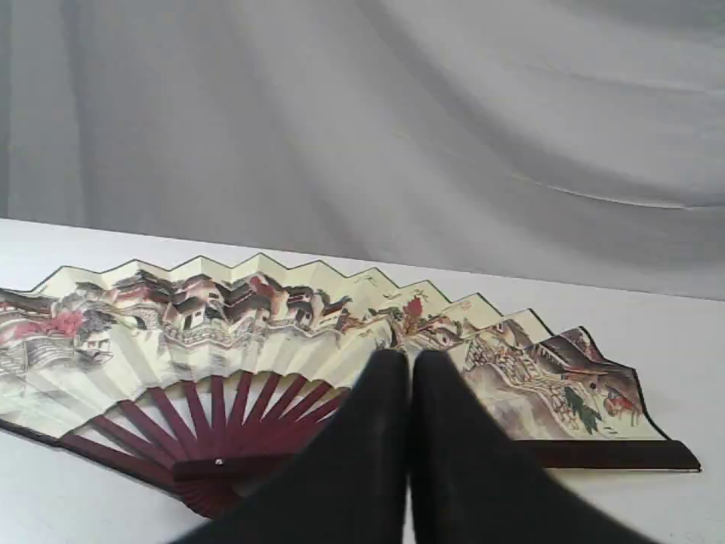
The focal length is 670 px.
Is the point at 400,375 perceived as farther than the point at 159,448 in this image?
No

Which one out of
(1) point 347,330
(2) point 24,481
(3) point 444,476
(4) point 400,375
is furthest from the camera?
(1) point 347,330

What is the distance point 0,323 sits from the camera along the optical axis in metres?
0.514

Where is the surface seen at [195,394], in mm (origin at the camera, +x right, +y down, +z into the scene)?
(-110, 81, 457)

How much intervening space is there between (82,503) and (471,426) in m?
0.338

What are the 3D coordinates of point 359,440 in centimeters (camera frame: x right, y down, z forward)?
(0.0, 2.1, 8.5)

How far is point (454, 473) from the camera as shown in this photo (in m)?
0.076

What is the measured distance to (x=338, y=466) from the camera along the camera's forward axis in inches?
3.06

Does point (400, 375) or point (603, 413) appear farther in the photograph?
point (603, 413)

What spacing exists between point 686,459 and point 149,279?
44.0cm

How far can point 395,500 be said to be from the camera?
2.92 inches

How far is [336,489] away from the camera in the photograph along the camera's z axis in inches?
2.85

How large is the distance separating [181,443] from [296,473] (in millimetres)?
356

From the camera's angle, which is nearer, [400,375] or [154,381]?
[400,375]

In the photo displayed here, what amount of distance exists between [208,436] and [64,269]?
265 mm

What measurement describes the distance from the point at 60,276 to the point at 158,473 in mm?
269

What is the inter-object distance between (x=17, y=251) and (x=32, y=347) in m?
0.170

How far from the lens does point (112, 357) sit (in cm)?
49.0

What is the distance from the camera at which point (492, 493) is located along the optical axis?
0.071m

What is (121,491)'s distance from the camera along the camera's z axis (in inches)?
14.94

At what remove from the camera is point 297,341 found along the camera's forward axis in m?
0.532

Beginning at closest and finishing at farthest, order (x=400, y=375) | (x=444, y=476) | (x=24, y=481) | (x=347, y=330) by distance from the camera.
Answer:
(x=444, y=476), (x=400, y=375), (x=24, y=481), (x=347, y=330)

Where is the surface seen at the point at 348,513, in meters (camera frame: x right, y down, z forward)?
(-0.001, 0.023, 0.067)
